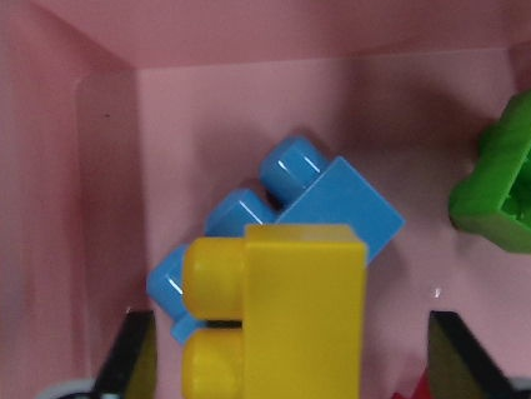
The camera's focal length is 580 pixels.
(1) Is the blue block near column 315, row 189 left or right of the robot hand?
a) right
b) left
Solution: a
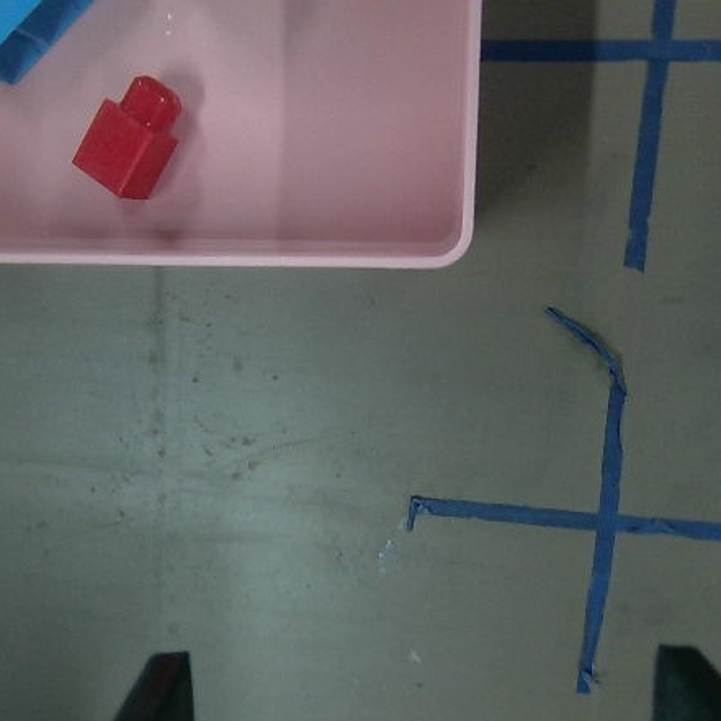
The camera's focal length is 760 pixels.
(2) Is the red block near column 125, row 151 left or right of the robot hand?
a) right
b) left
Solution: b
